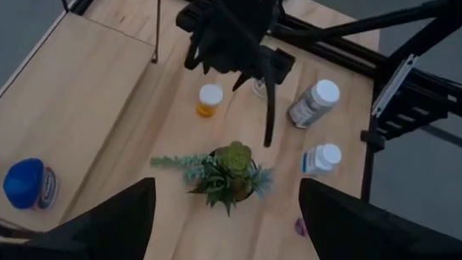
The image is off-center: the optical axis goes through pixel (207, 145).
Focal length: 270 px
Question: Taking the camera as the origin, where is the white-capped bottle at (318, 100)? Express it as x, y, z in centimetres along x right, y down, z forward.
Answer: 21.5, -8.7, 52.4

